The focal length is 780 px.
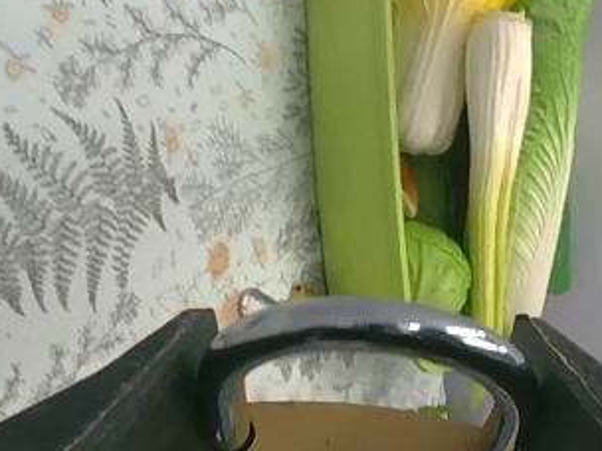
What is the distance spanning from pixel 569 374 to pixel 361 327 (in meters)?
0.03

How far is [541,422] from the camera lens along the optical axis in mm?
115

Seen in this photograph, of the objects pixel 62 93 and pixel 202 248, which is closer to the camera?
pixel 62 93

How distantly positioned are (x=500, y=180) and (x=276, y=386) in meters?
0.22

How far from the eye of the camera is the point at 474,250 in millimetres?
580

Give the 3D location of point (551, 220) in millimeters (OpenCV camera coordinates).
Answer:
(202, -4, 612)

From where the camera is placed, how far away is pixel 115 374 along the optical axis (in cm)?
11.0

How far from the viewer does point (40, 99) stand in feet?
1.24

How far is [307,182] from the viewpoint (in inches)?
22.84

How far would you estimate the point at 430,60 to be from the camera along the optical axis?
54.6 centimetres

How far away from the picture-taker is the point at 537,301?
63.7 cm

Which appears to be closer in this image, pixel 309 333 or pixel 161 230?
pixel 309 333

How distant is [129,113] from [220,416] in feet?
1.04

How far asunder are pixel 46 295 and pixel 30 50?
115 millimetres

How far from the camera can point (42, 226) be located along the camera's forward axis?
376 millimetres

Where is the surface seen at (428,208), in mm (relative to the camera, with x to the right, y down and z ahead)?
(101, -13, 609)

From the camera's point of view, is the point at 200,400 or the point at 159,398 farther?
the point at 200,400

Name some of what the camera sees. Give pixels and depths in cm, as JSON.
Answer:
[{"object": "curved silver shackle", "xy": [359, 329], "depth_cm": 11.0}]
